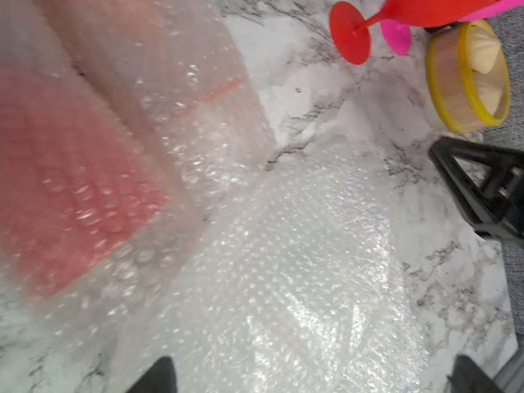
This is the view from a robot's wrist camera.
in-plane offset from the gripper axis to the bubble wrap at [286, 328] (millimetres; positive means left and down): (17, 164)
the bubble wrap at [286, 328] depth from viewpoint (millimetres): 307
